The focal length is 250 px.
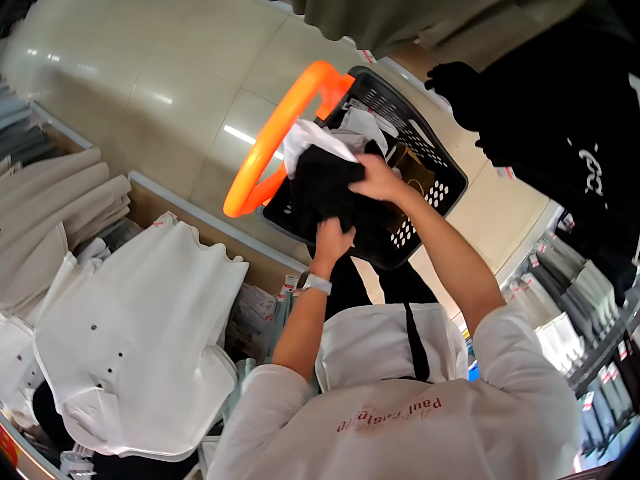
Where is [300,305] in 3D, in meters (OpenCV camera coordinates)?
(-0.036, 0.119, 0.438)

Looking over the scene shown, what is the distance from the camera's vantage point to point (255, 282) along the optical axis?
1253 mm

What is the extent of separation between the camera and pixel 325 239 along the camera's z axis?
0.50m

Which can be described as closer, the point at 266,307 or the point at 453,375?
the point at 453,375

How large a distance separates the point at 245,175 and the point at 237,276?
550mm

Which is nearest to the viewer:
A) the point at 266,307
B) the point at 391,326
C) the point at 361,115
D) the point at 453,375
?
the point at 453,375

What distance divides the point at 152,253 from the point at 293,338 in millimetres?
487

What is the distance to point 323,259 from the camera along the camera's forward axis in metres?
0.48

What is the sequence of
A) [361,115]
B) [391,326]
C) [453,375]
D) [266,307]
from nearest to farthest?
[453,375] → [391,326] → [361,115] → [266,307]

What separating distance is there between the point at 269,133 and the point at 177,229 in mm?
642

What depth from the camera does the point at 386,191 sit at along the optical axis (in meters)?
0.41

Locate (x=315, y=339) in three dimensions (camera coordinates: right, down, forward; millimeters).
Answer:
(-7, 186, 434)

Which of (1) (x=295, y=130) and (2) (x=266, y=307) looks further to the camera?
(2) (x=266, y=307)

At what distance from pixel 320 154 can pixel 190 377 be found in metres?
0.52

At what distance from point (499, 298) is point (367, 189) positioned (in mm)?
294

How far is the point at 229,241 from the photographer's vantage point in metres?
1.18

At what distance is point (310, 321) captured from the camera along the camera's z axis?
16.92 inches

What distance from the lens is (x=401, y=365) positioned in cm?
39.9

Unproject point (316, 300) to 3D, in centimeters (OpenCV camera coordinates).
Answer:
(-0.6, 11.1, 44.6)

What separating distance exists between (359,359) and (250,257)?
0.84 m

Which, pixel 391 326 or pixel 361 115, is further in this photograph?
pixel 361 115

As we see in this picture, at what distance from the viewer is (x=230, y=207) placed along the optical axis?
0.28m

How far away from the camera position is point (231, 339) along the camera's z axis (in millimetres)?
914
